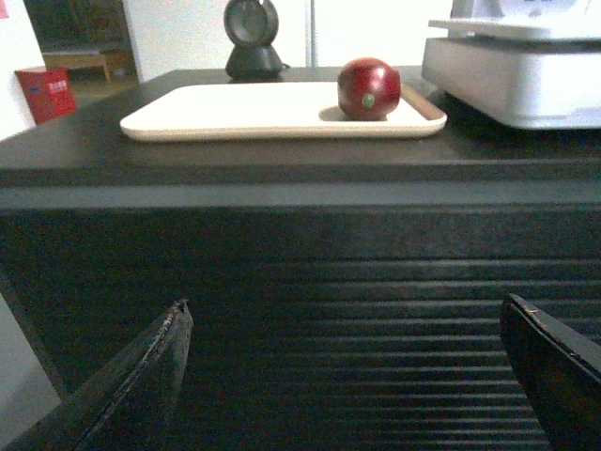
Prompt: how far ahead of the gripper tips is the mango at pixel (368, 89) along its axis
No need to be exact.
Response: Approx. 29 centimetres

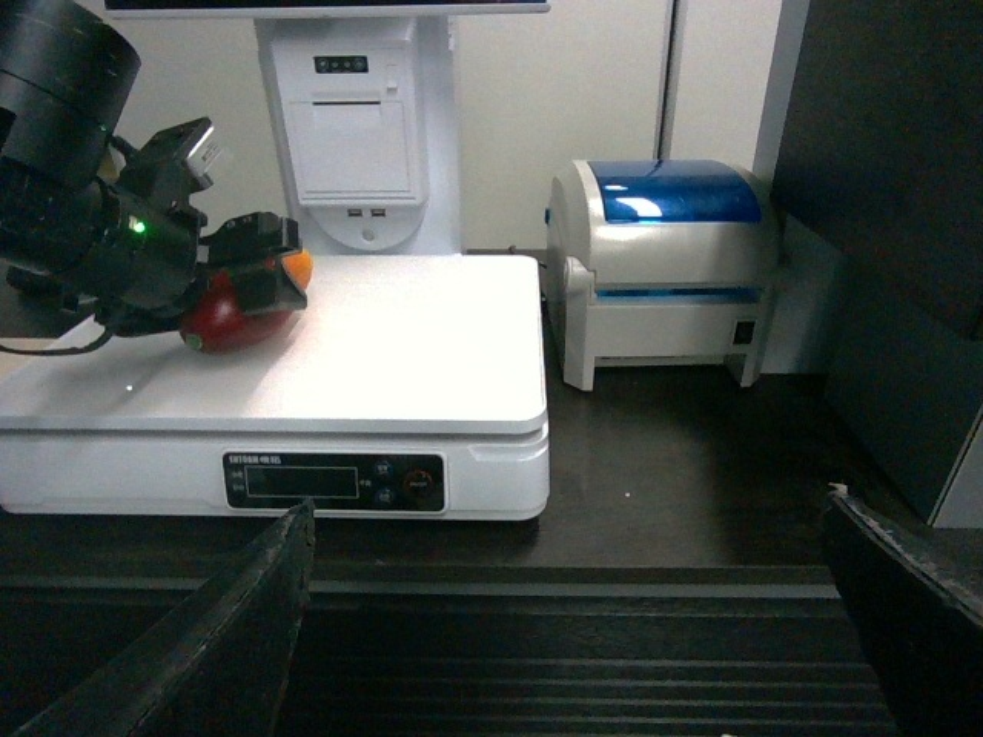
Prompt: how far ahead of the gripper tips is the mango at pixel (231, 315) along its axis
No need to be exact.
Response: Approx. 27 centimetres

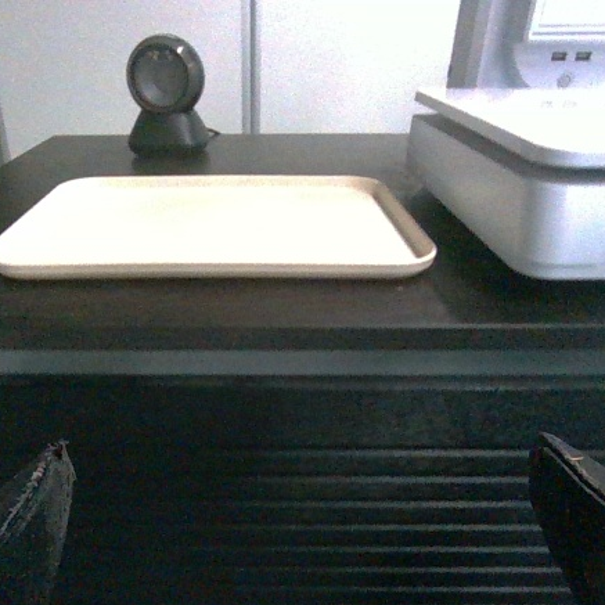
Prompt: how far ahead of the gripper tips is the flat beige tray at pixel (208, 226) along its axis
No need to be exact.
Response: Approx. 37 centimetres

